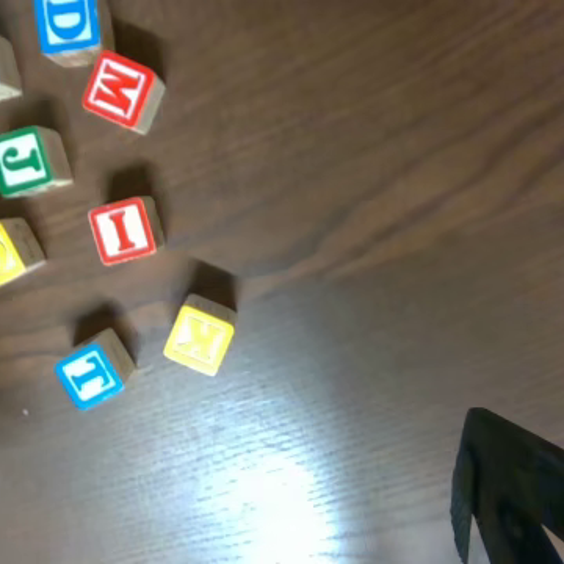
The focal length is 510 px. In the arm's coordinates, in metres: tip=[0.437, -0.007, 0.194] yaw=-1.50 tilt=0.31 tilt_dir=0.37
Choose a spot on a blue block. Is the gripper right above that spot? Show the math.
Blue block: pixel (90, 378)
Where the gripper would land: (243, 295)
Error right in the image ≈ -0.083 m
Error up in the image ≈ -0.044 m
Image right, in the arm's axes = (cos(yaw), sin(yaw)) = (cos(-1.50), sin(-1.50)) = (0.071, -0.997)
Image up, in the arm's axes = (-sin(yaw), cos(yaw)) = (0.997, 0.071)
Move = error right · image right + error up · image up = -0.083 · (0.071, -0.997) + (-0.044) · (0.997, 0.071) = (-0.050, 0.080) m
Target = tip + move = (0.437, -0.007) + (-0.050, 0.080) = (0.387, 0.073) m
Distance to move = √((-0.050)² + 0.080²) = 0.094 m
Lined up (within 0.02 m)? 0.094 ≥ 0.02, so no
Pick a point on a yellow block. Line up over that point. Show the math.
Yellow block: pixel (201, 337)
Where the gripper would land: (243, 295)
Error right in the image ≈ -0.021 m
Error up in the image ≈ -0.019 m
Image right, in the arm's axes = (cos(yaw), sin(yaw)) = (cos(-1.50), sin(-1.50)) = (0.071, -0.997)
Image up, in the arm's axes = (-sin(yaw), cos(yaw)) = (0.997, 0.071)
Move = error right · image right + error up · image up = -0.021 · (0.071, -0.997) + (-0.019) · (0.997, 0.071) = (-0.020, 0.020) m
Target = tip + move = (0.437, -0.007) + (-0.020, 0.020) = (0.417, 0.013) m
Distance to move = √((-0.020)² + 0.020²) = 0.028 m
Lined up to begin with (within 0.02 m)? 0.028 ≥ 0.02, so no
